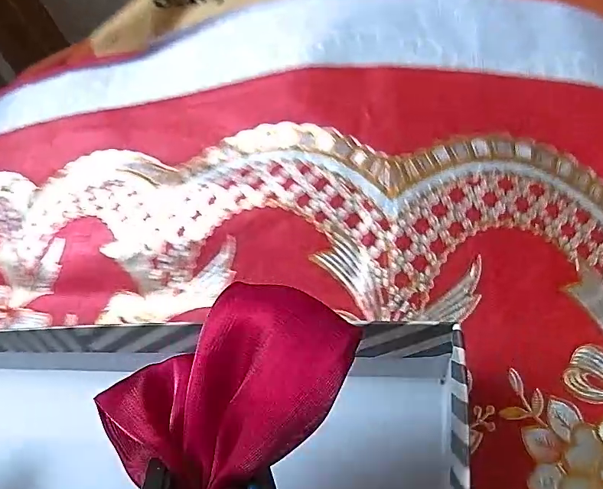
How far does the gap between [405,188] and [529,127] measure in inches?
2.64

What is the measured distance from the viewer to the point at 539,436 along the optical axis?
14.6 centimetres

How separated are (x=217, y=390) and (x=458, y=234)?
0.394ft

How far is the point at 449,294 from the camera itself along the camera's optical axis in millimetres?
182

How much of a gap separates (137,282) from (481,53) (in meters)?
0.202

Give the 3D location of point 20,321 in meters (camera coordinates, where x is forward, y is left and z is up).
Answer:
(0.239, 0.163, -0.040)

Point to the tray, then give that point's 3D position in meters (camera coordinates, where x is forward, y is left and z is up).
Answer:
[459, 425], at (0.125, -0.048, -0.049)

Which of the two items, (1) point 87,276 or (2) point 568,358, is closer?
(2) point 568,358

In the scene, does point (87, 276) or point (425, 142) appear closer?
point (425, 142)

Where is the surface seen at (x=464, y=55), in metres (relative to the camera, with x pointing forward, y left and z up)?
(0.206, -0.080, 0.093)

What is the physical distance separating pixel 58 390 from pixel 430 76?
0.231 metres

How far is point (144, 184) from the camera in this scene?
23.8 centimetres

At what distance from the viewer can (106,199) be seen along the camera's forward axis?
0.243 metres

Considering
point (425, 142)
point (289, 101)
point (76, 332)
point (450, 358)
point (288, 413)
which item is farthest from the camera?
point (289, 101)

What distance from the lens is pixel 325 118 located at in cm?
21.5

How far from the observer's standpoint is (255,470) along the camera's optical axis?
0.103 m

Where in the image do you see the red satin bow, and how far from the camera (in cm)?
(241, 394), 11.2 cm

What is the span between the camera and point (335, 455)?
0.153 metres

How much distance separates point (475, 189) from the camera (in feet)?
0.622
